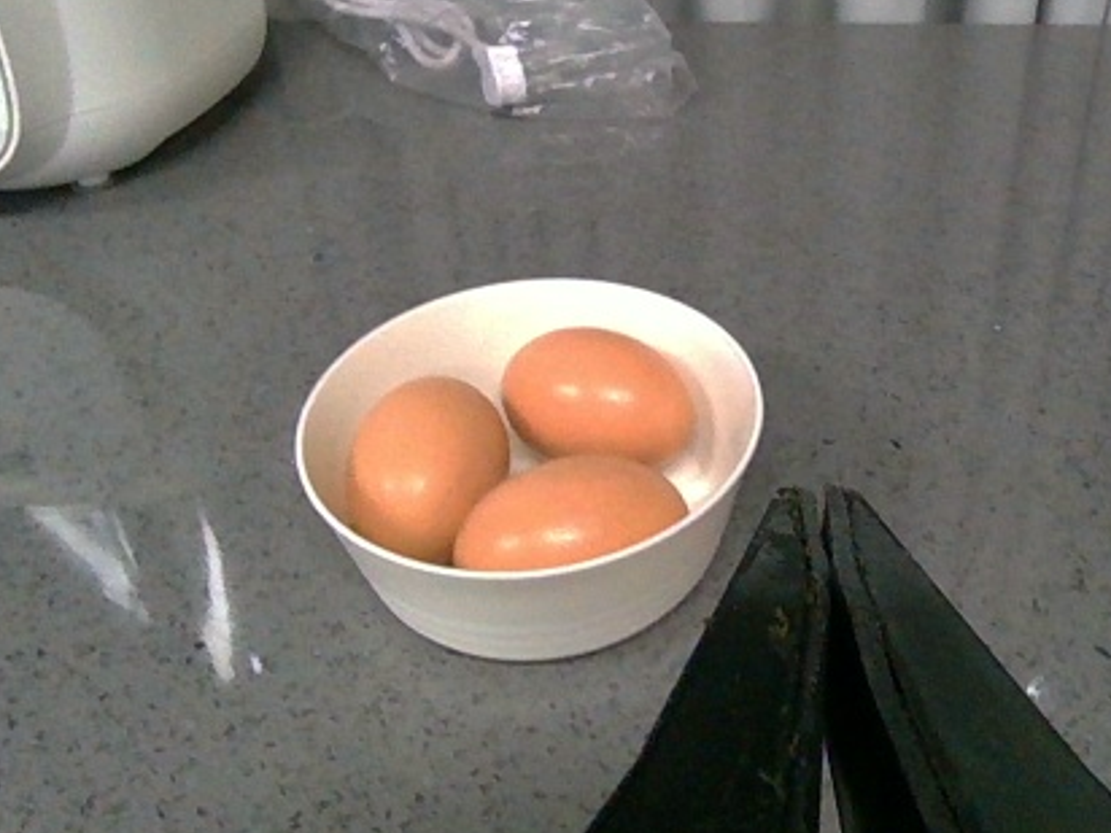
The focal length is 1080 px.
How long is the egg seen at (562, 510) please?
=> approx. 2.0 in
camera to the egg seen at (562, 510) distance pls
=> approx. 9.8 in
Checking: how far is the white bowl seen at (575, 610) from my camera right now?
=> approx. 9.6 in
